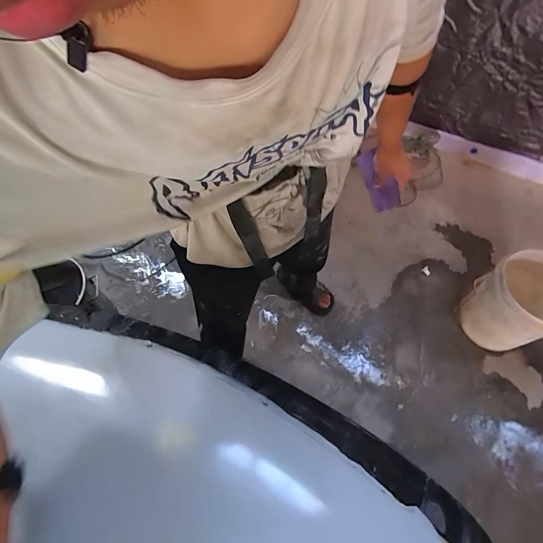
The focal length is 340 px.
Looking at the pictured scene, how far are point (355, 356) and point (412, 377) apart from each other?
0.234 meters

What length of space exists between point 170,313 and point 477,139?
180.6cm

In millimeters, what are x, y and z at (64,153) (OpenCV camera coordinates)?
(-140, -79, 227)

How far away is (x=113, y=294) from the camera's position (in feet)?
4.911

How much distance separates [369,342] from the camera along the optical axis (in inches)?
55.05

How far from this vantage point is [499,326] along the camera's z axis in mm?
1233

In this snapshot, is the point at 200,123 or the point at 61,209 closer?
the point at 200,123

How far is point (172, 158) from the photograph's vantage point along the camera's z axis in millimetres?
270

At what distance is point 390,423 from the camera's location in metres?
1.244

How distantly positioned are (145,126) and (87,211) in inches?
4.25

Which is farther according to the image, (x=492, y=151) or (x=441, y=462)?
(x=492, y=151)

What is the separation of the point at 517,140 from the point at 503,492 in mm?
1559

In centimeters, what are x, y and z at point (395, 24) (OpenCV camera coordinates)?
(8.8, -17.6, 23.9)

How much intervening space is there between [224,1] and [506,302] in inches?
50.00

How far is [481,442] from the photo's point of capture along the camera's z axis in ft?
4.087

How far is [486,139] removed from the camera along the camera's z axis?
1734mm

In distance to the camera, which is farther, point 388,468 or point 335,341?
point 335,341

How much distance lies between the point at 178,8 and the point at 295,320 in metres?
1.326

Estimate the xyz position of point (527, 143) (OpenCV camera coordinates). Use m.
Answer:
(1.258, -0.629, 1.649)

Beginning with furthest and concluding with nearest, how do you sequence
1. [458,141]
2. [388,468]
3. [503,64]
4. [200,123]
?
1. [458,141]
2. [503,64]
3. [388,468]
4. [200,123]

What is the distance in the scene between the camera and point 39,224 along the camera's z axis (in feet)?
0.863

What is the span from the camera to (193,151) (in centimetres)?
27.3

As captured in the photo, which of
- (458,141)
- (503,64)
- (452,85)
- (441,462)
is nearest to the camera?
(441,462)
